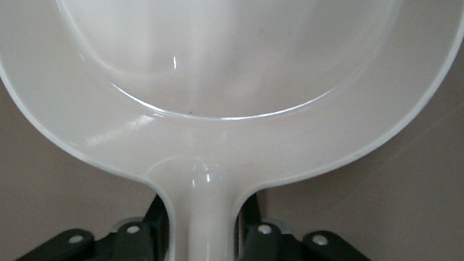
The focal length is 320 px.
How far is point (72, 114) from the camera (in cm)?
15.7
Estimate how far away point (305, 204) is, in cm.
18.9
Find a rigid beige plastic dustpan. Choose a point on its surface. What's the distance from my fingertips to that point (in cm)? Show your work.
Where the fingertips would meet: at (206, 217), depth ≈ 16.4 cm
Rigid beige plastic dustpan: at (219, 50), depth ≈ 19.2 cm
Ahead = object depth − fingertip depth = 19.2 − 16.4 = 2.8 cm
Right of the fingertips ≈ 0.6 cm
Down from the fingertips ≈ -9.1 cm
Straight-line distance = √(ahead² + right² + down²) = √(2.8² + 0.6² + (-9.1)²) = 9.5 cm
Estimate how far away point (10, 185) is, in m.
0.21
